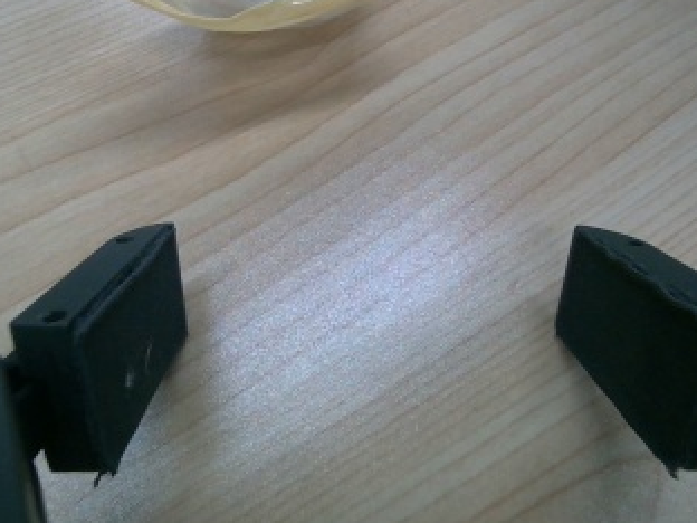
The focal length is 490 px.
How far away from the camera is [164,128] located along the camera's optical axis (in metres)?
0.123

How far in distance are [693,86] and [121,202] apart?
0.154m

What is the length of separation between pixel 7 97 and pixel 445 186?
0.117 m

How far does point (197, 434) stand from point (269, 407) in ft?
0.048

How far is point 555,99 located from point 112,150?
0.116 m

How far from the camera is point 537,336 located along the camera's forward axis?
0.103 m

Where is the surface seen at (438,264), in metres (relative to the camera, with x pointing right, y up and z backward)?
(0.020, -0.001, -0.109)

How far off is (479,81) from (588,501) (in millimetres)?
103

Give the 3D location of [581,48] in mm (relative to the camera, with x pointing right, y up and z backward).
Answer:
(67, 61, -139)

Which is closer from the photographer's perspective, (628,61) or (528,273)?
(528,273)

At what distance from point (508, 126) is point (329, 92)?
0.157 ft

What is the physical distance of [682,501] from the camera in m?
0.090

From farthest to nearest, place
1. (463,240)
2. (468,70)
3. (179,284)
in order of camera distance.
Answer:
(468,70)
(463,240)
(179,284)

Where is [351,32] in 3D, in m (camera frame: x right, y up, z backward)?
(0.001, 0.066, -0.139)

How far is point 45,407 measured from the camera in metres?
0.064

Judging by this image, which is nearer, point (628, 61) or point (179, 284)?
point (179, 284)

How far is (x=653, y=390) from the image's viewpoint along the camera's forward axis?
2.94 inches

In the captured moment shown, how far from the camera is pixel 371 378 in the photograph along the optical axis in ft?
0.323

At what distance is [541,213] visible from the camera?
0.379 feet

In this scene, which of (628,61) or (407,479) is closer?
(407,479)

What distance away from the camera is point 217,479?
9.0 centimetres

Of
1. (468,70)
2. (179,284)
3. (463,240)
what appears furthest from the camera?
(468,70)

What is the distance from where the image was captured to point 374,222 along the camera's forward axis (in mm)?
114
